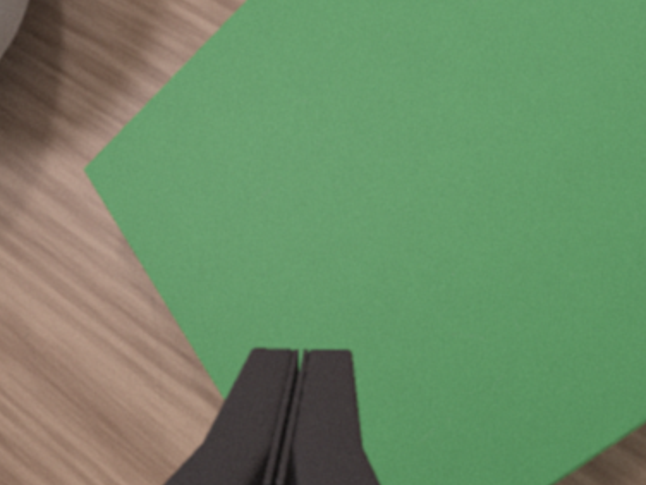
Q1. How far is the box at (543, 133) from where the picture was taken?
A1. Close to 7.2 inches.

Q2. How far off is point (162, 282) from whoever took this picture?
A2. Maybe 9.2 inches.

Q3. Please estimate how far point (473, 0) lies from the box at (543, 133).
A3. Roughly 1.5 inches.

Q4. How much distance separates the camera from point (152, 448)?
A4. Close to 10.7 inches.

